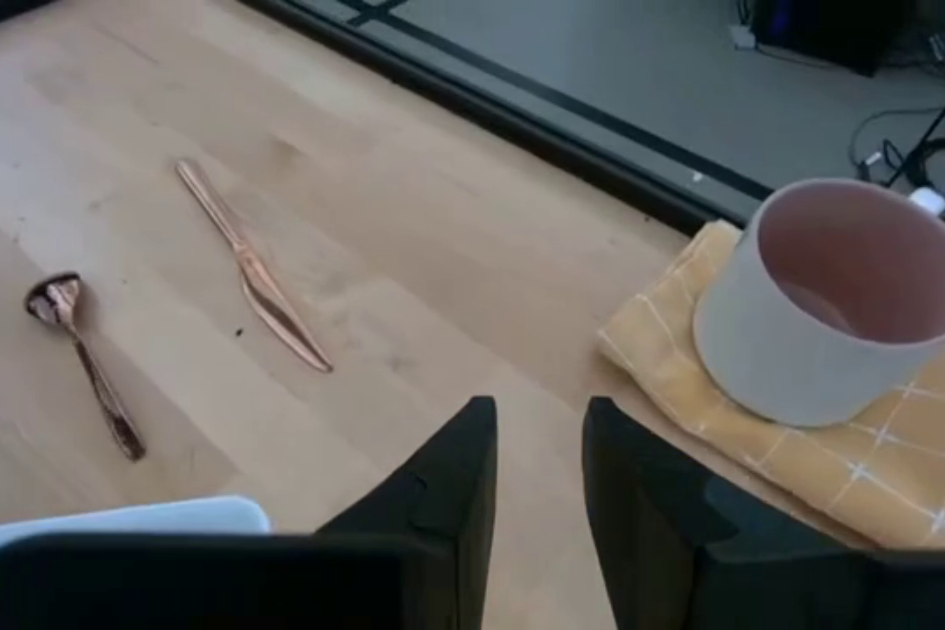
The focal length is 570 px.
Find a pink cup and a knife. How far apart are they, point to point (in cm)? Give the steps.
Pink cup: at (833, 298), depth ≈ 30.8 cm
Knife: at (251, 263), depth ≈ 37.6 cm
Gap across the image ≈ 34.8 cm
Depth gap = 37.6 - 30.8 = 6.8 cm
Total distance = √(gap across the image² + depth gap²) = √(34.8² + 6.8²) = 35.5 cm
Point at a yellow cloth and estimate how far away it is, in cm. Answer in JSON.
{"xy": [938, 457], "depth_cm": 26.0}
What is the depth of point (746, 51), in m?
2.08
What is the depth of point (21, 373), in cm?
32.7
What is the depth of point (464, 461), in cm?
7.5
